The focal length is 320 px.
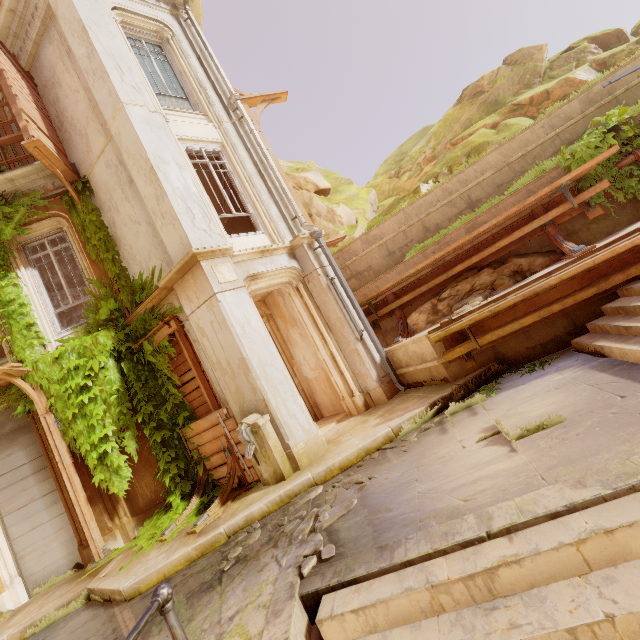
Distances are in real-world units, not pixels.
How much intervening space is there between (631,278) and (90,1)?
495 inches

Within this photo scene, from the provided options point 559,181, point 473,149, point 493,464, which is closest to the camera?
point 493,464

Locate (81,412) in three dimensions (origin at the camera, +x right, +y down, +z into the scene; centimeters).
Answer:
(-528, 205, 708)

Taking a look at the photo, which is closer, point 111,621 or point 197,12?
point 111,621

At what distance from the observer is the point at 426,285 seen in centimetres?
850

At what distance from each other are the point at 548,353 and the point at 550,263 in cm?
290

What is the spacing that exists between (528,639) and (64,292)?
592 inches

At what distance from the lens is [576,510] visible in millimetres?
2246

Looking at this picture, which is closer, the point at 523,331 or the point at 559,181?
the point at 523,331

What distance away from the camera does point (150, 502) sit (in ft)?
24.4

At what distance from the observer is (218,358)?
6.33 metres

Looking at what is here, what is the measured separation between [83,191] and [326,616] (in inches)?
389

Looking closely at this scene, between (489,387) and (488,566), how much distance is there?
373 cm

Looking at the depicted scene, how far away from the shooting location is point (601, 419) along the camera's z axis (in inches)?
119

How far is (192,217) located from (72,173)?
13.3ft

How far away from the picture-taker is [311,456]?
5.86 meters

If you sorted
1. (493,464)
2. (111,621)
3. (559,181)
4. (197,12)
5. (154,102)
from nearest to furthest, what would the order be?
1. (493,464)
2. (111,621)
3. (559,181)
4. (154,102)
5. (197,12)

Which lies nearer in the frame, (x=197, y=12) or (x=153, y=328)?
(x=153, y=328)

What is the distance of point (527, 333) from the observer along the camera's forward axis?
5.61m

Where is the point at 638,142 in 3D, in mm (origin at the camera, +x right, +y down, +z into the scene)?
(6466, -3603, 6496)

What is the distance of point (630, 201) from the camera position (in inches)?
267

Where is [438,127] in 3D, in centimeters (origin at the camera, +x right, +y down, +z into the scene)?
(745, -1210, 2011)

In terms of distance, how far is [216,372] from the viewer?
6410mm
